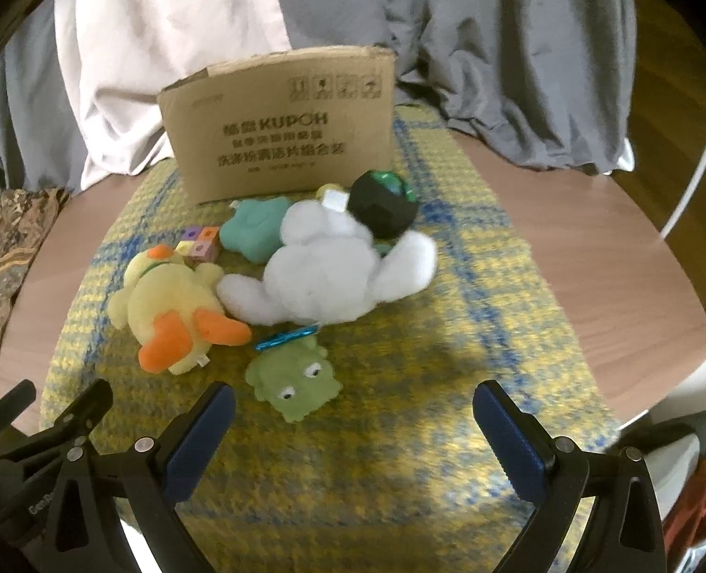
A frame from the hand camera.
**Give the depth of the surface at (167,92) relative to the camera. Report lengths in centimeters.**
18.7 cm

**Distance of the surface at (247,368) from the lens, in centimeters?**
16.9 cm

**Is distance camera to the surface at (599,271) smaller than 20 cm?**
No

